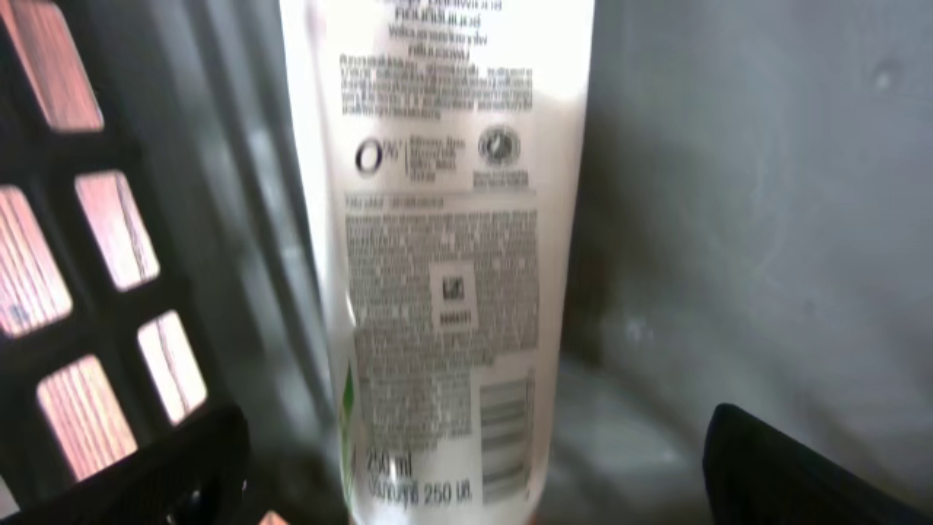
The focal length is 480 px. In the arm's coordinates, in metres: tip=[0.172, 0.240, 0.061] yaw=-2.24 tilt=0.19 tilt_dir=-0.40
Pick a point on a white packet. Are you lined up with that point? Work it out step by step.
White packet: pixel (439, 82)
Where the gripper would land: (463, 431)
Error right in the picture ≈ -0.006 m
Error up in the picture ≈ 0.067 m
Picture right, in the arm's axes = (cos(yaw), sin(yaw)) = (cos(-2.24), sin(-2.24)) = (-0.620, -0.784)
Picture up, in the arm's axes = (-sin(yaw), cos(yaw)) = (0.784, -0.620)
Move = error right × picture right + error up × picture up = -0.006 × (-0.620, -0.784) + 0.067 × (0.784, -0.620) = (0.056, -0.037) m
New position = tip + move = (0.172, 0.240) + (0.056, -0.037) = (0.228, 0.203) m
Distance to move = √(0.056² + (-0.037)²) = 0.067 m
Lined up (within 0.02 m)? 0.067 ≥ 0.02, so no
